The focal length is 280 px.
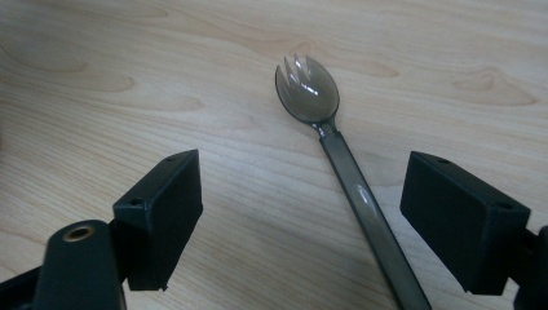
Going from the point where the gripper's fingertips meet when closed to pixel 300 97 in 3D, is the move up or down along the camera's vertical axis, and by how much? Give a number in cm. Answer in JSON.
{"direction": "up", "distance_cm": 3.7}

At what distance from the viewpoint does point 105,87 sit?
0.175 metres

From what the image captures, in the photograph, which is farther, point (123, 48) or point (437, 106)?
point (123, 48)

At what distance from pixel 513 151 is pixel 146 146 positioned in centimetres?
18.2

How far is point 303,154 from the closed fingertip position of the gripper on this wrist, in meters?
0.029

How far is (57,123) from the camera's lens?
16.6cm

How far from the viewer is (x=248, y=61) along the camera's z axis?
17.3cm

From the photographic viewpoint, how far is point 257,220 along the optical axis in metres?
0.127

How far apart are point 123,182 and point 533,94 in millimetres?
214

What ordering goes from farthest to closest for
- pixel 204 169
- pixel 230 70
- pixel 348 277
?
pixel 230 70
pixel 204 169
pixel 348 277

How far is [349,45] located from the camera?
6.71 inches

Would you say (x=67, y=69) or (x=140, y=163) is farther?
(x=67, y=69)

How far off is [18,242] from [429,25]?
0.253 m

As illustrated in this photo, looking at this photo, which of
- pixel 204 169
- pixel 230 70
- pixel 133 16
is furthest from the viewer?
pixel 133 16

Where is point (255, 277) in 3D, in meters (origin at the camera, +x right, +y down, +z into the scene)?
(-0.008, 0.051, 0.117)

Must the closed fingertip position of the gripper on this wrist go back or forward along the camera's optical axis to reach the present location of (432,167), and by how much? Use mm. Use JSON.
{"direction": "back", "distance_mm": 30}

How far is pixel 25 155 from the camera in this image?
0.516 ft

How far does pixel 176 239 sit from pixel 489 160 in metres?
0.138

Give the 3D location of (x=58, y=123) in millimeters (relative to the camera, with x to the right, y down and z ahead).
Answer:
(-128, -19, 166)

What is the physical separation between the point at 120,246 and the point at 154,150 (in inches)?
3.63

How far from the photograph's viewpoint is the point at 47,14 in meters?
0.217

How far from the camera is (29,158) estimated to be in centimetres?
15.6

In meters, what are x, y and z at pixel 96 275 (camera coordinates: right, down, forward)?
(-0.031, 0.021, 0.049)

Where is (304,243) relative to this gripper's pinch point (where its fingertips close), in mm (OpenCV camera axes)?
(4, 32, 8)

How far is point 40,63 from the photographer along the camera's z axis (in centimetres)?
19.2

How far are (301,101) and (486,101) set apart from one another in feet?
0.312
